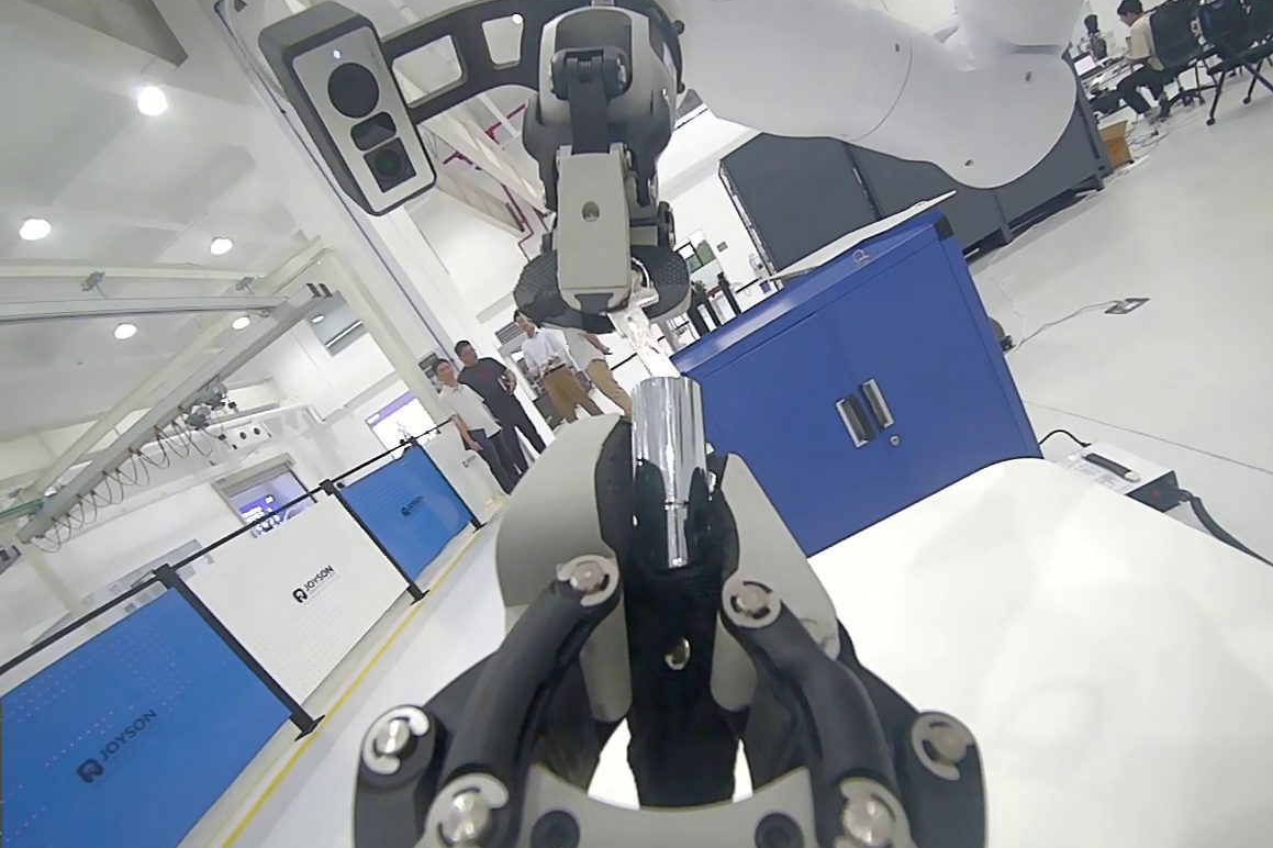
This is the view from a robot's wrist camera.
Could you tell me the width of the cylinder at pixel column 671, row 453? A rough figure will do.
17 millimeters
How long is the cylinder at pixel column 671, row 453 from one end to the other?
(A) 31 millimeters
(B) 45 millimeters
(B)
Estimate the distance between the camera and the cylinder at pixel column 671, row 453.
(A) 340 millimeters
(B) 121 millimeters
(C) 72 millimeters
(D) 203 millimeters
(B)
